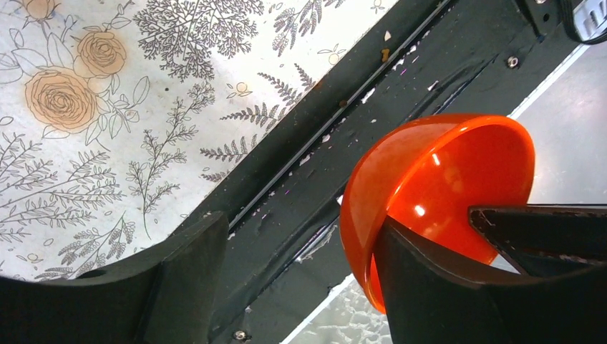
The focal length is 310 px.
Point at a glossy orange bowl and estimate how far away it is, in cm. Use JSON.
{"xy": [452, 163], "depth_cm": 18.0}
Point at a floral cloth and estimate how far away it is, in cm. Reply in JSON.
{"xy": [150, 85], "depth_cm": 20.9}
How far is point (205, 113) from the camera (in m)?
0.224
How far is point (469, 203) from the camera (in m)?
0.188
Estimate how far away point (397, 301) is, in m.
0.109
